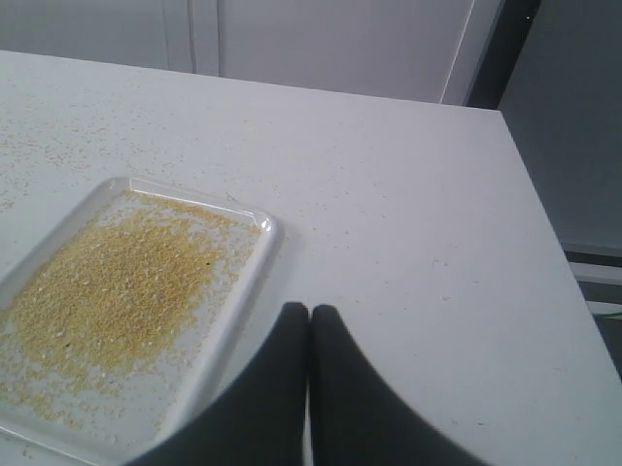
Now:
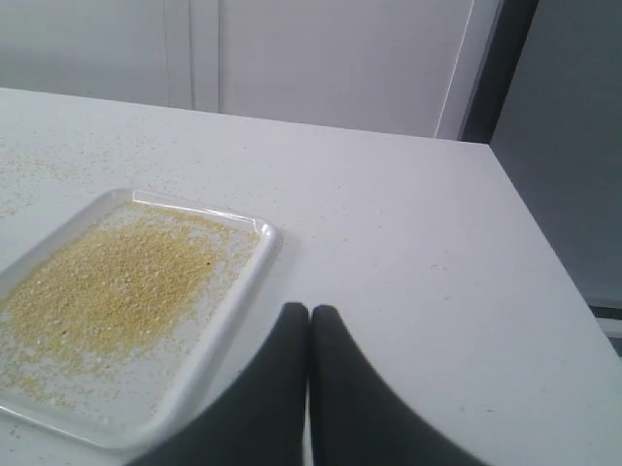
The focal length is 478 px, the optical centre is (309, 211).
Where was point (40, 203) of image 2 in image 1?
[37, 194]
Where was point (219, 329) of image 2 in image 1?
[219, 339]
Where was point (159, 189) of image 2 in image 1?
[157, 174]
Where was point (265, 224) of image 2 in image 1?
[266, 218]
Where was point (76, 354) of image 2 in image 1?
[80, 369]
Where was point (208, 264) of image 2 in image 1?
[208, 264]
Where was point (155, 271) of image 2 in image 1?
[155, 274]
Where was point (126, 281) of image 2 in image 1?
[127, 286]
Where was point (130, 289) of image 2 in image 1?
[131, 296]
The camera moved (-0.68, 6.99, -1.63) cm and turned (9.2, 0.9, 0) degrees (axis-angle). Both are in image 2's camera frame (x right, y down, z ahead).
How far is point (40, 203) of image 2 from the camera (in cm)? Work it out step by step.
Match in image 1: (37, 194)
Lens distortion: small
With the camera's turn undone = (37, 194) rotated by (-9.2, -0.9, 0) degrees = (25, 271)
Shift in y = 271 − 203 = 68 px
Pixels from centre = 271 − 211 = 60 px
Depth = (focal length × move down − pixels from centre × move ahead) ÷ shift = (478 × 6.99 − 60 × (-1.63)) ÷ 68 = (3341.22 − (-97.8)) ÷ 68 = 3439.02 ÷ 68 = 50.6 cm
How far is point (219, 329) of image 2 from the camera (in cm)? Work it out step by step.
Match in image 1: (219, 339)
Lens distortion: small
With the camera's turn undone = (219, 339) rotated by (-9.2, -0.9, 0) degrees = (206, 426)
Shift in y = 426 − 329 = 97 px
Pixels from centre = 426 − 211 = 215 px
Depth = (focal length × move down − pixels from centre × move ahead) ÷ shift = (478 × 6.99 − 215 × (-1.63)) ÷ 97 = (3341.22 − (-350.45)) ÷ 97 = 3691.67 ÷ 97 = 38.1 cm
